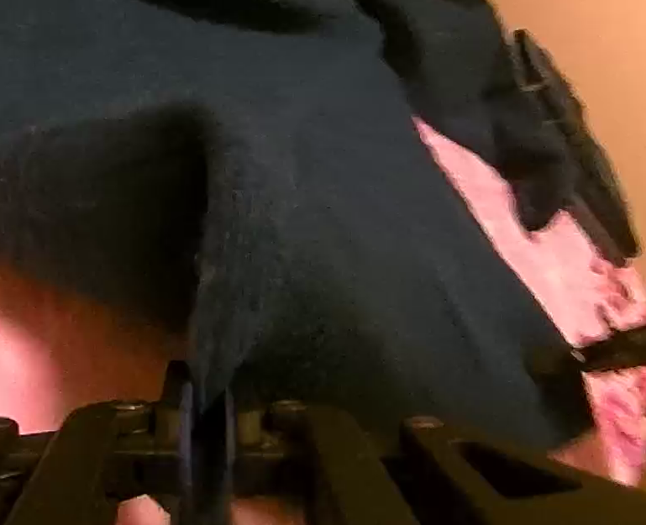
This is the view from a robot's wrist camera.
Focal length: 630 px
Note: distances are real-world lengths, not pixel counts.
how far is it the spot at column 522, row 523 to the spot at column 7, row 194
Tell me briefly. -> Around 0.166 m.
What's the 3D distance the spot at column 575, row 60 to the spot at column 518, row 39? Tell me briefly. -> 0.975 m or so.
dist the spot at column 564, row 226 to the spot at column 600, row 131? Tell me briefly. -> They're about 1.016 m apart.
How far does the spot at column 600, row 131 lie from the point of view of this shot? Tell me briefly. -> Roughly 1.624 m.
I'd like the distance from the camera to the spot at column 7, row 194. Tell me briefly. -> 0.171 m.
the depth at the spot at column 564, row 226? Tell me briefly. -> Estimated at 0.781 m.
